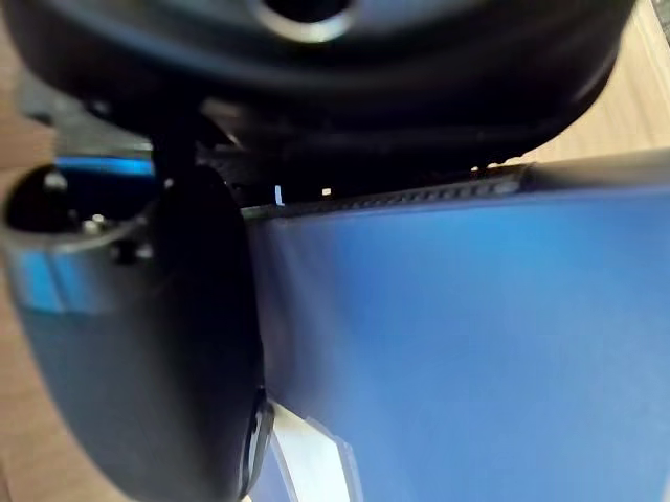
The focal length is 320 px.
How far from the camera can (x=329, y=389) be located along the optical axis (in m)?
0.070

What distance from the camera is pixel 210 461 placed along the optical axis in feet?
0.214

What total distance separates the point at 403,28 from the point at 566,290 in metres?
0.039

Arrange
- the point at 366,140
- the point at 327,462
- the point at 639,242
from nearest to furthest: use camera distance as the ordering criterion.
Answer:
the point at 639,242 → the point at 366,140 → the point at 327,462

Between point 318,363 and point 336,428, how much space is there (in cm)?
1.7

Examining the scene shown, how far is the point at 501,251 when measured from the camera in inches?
1.63

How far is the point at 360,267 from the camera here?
0.182 feet

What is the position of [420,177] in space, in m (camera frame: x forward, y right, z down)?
(0.066, 0.016, -0.016)

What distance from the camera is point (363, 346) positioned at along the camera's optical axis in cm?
6.0

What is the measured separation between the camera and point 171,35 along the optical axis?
0.040 m

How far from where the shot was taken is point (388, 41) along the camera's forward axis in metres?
0.043

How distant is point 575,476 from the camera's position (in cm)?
4.7

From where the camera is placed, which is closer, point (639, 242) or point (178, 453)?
point (639, 242)

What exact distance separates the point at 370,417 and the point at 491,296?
39mm

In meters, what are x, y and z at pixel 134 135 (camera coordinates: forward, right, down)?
(0.047, -0.030, -0.017)

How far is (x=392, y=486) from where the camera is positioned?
7.1 centimetres

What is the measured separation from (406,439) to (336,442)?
0.066ft

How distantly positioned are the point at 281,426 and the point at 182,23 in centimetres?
8.8

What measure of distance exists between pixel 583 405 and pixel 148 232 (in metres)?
0.063

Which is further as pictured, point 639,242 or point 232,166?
point 232,166

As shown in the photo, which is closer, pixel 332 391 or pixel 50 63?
pixel 50 63

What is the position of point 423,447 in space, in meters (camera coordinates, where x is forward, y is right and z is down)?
(0.061, 0.016, 0.037)

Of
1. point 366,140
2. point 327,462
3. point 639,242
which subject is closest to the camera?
point 639,242
